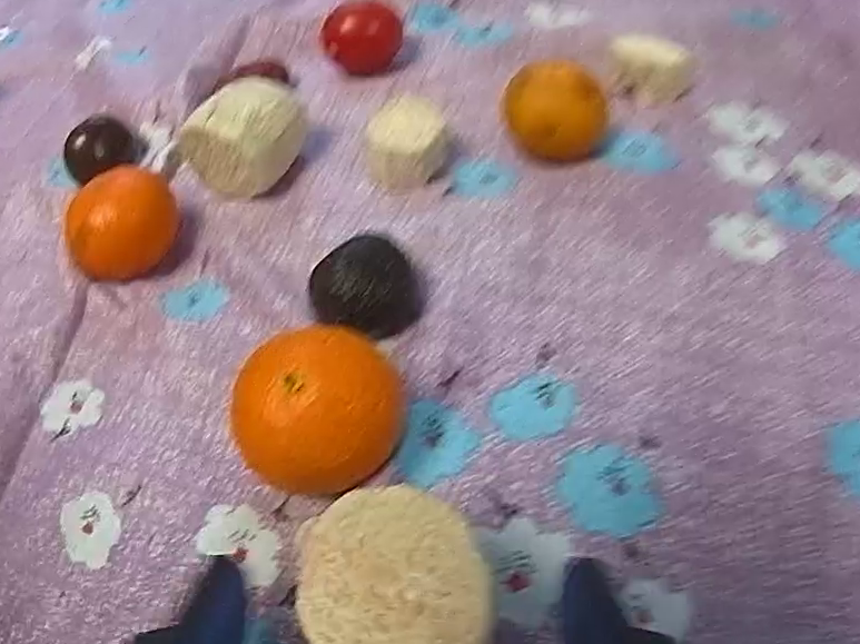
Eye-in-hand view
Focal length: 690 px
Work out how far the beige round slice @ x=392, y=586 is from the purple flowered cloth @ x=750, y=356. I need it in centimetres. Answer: 10.3 cm.
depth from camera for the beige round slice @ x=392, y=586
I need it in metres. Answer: 0.105 m.
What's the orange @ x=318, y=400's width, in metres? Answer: 0.034 m.
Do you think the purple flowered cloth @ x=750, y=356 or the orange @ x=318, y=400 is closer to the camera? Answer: The orange.
